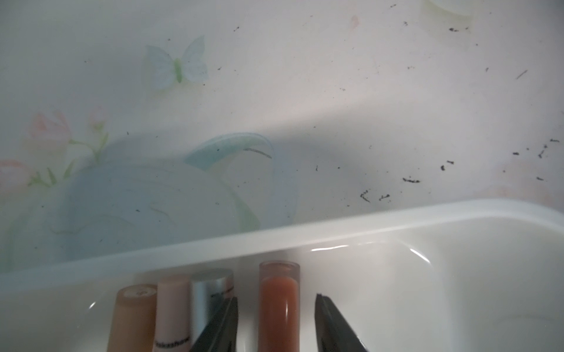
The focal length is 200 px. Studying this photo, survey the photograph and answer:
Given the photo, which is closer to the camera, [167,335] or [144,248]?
[167,335]

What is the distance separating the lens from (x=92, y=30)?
13.9cm

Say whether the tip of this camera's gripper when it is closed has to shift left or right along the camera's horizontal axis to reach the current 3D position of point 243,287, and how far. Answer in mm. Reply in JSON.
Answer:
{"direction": "left", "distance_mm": 18}

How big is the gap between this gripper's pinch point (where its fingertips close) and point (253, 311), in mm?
27

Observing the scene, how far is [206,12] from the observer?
0.139 m

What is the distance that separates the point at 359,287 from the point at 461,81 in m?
0.143

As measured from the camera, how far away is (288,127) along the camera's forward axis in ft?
0.423

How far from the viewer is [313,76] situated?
133mm

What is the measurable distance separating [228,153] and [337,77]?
0.087 meters

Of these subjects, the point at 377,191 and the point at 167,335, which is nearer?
the point at 167,335

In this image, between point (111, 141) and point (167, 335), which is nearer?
point (167, 335)

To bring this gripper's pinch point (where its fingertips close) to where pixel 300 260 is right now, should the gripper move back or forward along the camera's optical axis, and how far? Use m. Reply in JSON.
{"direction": "forward", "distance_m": 0.023}

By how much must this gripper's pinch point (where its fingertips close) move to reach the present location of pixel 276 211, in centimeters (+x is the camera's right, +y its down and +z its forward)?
(0.1, -3.7, 2.7)

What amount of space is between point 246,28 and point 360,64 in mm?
82

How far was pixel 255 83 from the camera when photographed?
13.3 centimetres

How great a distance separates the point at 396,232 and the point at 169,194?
14.2cm

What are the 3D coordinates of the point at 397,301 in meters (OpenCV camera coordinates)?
(0.071, 0.061, 0.115)

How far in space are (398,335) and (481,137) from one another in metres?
0.126

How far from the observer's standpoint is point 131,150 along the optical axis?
129 millimetres

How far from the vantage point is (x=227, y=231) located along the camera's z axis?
4.79 inches

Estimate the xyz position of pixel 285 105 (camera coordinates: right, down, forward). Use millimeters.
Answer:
(7, -51, 131)

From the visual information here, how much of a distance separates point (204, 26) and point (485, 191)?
0.687 ft

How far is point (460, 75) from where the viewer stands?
0.430 feet

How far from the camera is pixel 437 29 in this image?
0.135 meters

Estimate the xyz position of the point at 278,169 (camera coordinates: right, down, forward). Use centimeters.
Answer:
(0.1, -1.1, 12.6)
